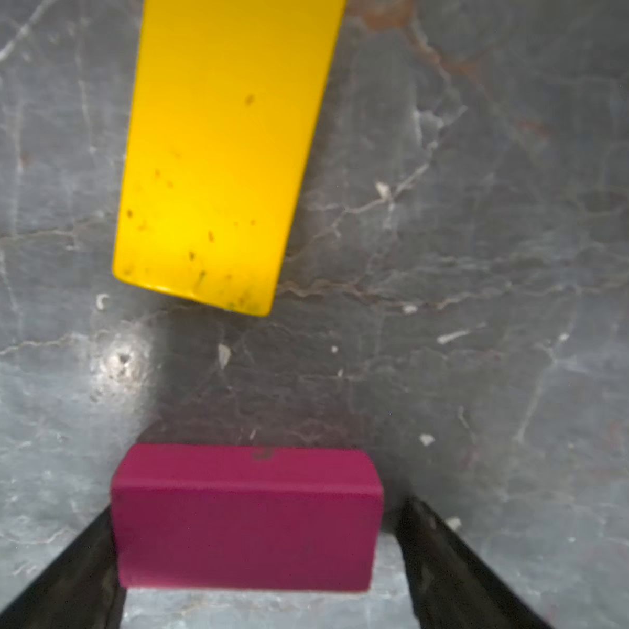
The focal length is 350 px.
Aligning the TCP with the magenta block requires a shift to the left.
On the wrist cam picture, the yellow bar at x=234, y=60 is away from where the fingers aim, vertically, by 96mm up.
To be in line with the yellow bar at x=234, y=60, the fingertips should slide 7mm left.
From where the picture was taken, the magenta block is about 77mm away.
